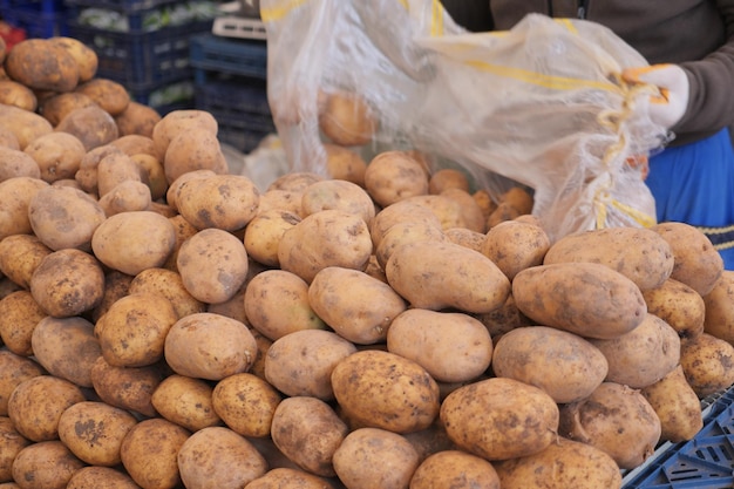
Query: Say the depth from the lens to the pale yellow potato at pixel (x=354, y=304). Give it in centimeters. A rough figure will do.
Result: It's about 120 centimeters away.
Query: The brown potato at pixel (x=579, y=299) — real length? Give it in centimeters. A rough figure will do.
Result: around 13 centimeters
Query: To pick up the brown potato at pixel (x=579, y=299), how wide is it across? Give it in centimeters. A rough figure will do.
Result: It measures about 7 centimeters.
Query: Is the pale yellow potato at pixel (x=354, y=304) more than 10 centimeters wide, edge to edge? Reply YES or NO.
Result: NO
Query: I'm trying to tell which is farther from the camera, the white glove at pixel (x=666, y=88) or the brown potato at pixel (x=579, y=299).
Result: The white glove is the farther one.
